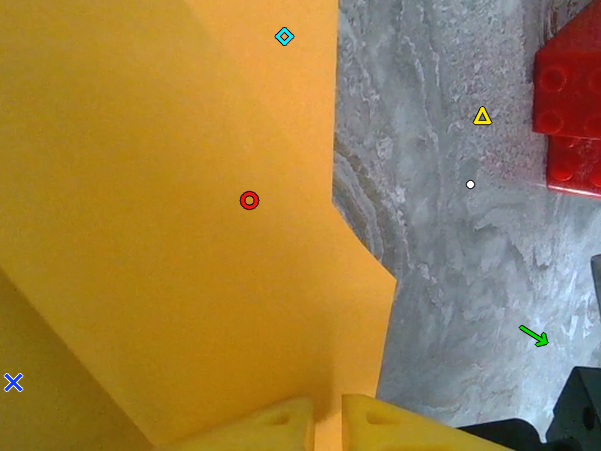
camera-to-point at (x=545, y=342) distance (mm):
297
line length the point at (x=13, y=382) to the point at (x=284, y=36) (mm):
66
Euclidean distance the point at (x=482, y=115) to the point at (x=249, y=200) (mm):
100
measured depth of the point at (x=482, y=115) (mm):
146
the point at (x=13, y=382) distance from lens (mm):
62
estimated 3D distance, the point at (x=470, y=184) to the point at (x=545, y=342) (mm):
203
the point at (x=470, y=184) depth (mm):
151
